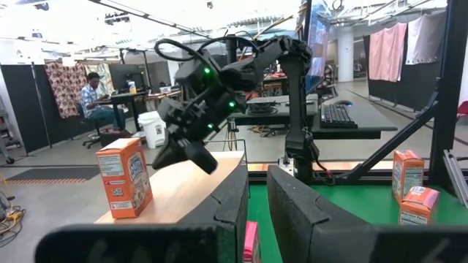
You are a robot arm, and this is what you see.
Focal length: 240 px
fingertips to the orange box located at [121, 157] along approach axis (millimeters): 236
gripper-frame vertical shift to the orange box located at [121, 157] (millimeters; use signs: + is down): 105
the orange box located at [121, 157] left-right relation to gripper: left
